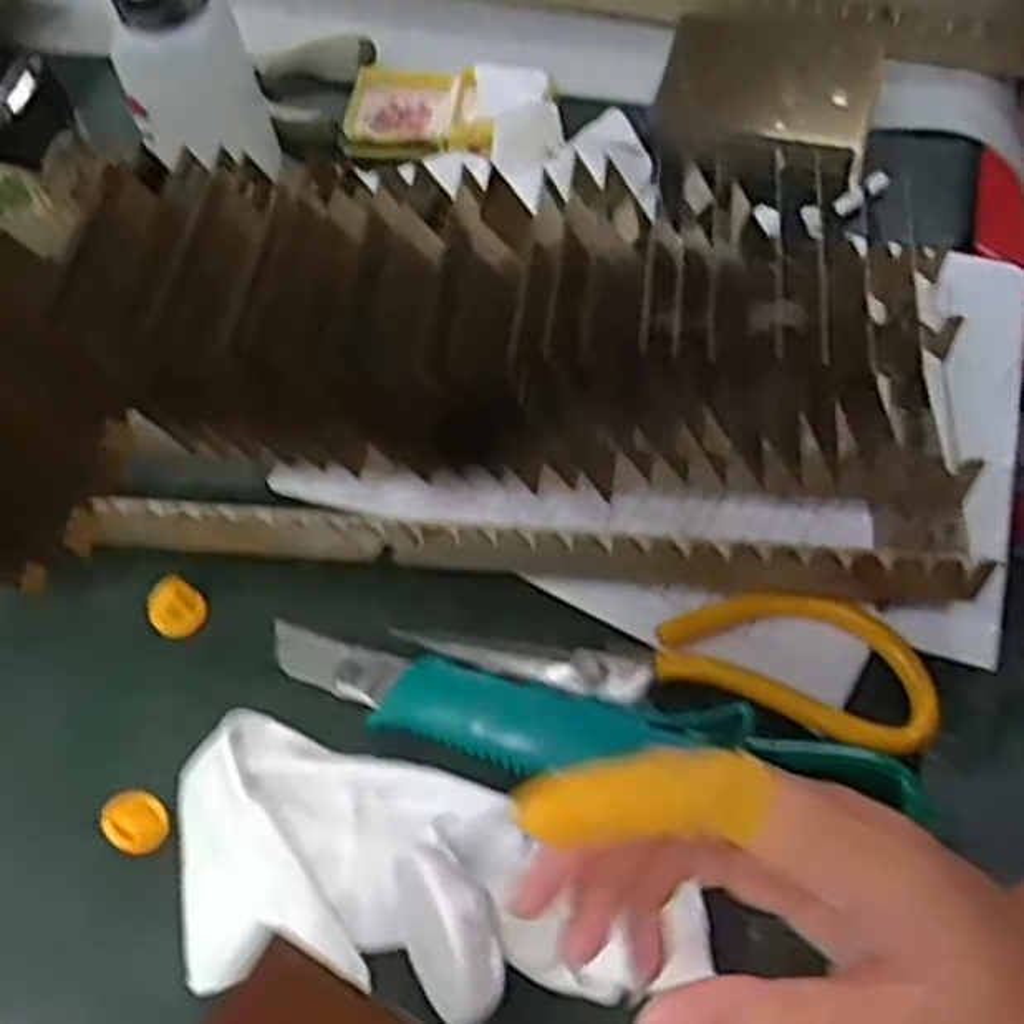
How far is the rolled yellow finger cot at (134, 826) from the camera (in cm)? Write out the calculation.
Opposite edges: (98, 822), (170, 822)
Real size parallel to the image plane ~ 2.5 cm
Size in the image = 170 - 98 = 72 px
Focal length ~ 1050 px
Depth = focal length * real size / size in the image = 1050 * 2.5 / 72 = 36.5 cm
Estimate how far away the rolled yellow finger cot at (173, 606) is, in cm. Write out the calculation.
Opposite edges: (150, 590), (200, 629)
Real size parallel to the image plane ~ 2.5 cm
Size in the image = sqrt((200 - 150)**2 + (629 - 590)**2) = 63 px
Depth = focal length * real size / size in the image = 1050 * 2.5 / 63 = 41.7 cm
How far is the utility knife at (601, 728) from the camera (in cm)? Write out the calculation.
Opposite edges: (282, 671), (921, 785)
Real size parallel to the image plane ~ 22.9 cm
Size in the image = sqrt((921 - 282)**2 + (785 - 671)**2) = 649 px
Depth = focal length * real size / size in the image = 1050 * 22.9 / 649 = 37.0 cm
